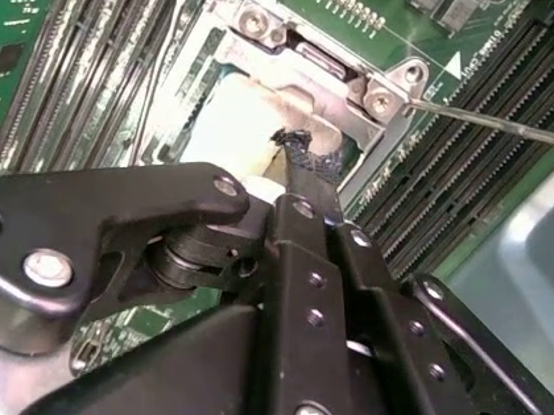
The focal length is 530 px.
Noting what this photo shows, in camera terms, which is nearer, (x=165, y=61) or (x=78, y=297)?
(x=78, y=297)

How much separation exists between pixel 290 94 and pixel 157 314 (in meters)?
0.108

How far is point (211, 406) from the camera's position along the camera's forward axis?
6.7 cm

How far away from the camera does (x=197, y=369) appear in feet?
0.234

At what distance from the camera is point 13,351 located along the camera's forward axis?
68 mm

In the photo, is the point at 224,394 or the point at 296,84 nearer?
the point at 224,394

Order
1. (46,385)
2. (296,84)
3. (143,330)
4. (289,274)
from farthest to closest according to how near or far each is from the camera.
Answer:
(143,330) > (296,84) > (289,274) > (46,385)

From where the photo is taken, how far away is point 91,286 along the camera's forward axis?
72mm

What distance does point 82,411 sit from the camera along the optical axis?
0.057 meters

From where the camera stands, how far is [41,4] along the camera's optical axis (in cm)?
14.6

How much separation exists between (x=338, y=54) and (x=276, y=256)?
0.084 metres

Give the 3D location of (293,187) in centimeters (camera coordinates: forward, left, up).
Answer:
(13.8, -0.4, 0.5)

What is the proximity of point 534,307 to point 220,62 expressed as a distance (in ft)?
0.406

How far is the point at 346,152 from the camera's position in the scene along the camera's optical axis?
17.5cm

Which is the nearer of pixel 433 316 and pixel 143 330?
pixel 433 316

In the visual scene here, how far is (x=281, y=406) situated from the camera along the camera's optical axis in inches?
2.46

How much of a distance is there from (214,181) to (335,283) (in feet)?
0.117

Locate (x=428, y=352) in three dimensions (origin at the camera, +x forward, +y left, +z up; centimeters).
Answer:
(8.9, -2.6, -2.5)

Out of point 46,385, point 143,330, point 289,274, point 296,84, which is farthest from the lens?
point 143,330

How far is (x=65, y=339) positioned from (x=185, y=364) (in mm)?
17

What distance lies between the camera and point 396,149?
17.9cm

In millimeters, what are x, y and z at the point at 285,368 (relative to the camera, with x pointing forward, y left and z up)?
(69, -1, -21)

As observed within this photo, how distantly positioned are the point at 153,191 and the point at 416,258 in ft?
0.419
